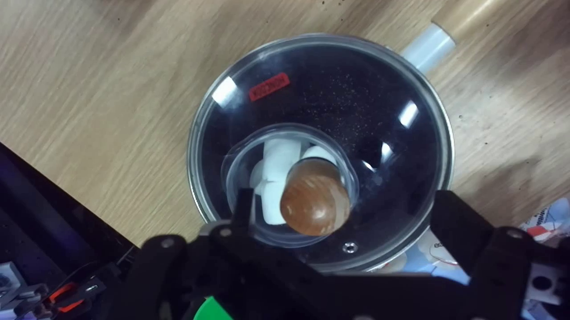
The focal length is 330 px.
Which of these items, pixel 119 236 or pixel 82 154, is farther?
pixel 119 236

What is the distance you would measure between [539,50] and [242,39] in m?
0.225

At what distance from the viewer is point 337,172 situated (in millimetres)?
161

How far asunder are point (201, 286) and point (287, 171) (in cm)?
11.5

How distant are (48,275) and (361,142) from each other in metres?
0.403

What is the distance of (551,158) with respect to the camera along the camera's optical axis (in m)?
0.269

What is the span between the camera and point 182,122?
29.0 cm

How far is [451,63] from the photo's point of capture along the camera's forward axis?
0.828ft

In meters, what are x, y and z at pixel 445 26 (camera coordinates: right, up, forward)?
(0.087, 0.073, 0.177)

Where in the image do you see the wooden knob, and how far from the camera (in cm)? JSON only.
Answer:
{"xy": [313, 202], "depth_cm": 15.0}

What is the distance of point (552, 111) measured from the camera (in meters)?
0.257

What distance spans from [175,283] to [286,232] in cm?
13.4

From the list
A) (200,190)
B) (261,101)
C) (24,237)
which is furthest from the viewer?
(24,237)

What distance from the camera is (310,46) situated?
180 millimetres

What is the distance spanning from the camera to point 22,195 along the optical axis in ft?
1.184

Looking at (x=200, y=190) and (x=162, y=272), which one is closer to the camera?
(x=162, y=272)

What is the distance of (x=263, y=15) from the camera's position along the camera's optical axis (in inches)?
10.02

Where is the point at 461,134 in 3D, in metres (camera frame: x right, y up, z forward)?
(0.146, 0.023, 0.270)
